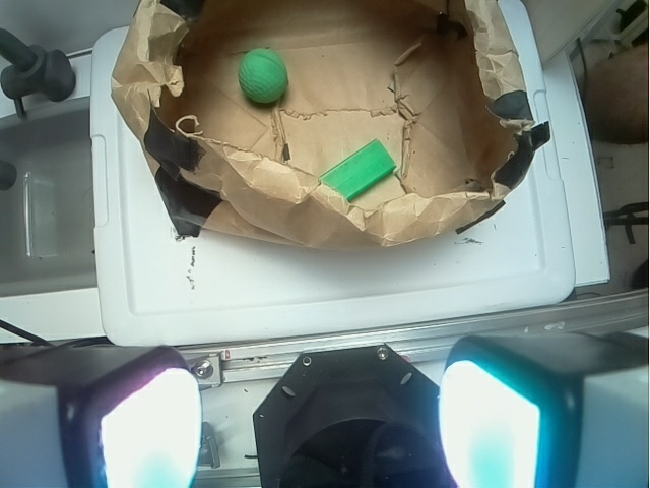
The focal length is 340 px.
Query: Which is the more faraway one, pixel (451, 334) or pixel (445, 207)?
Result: pixel (451, 334)
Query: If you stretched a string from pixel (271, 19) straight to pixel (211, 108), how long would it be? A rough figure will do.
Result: 9 centimetres
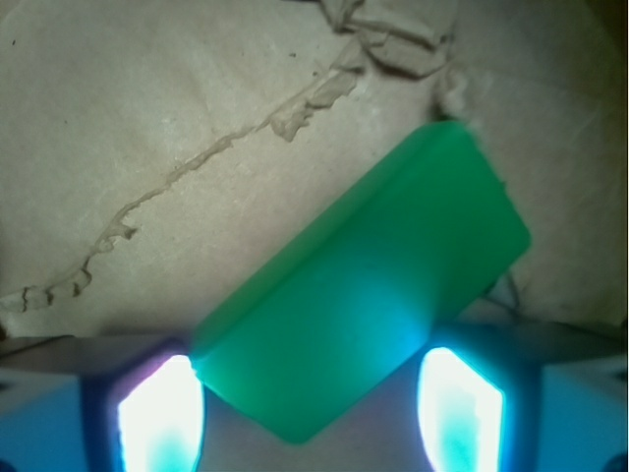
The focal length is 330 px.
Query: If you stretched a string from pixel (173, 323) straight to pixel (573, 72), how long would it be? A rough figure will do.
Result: 13 centimetres
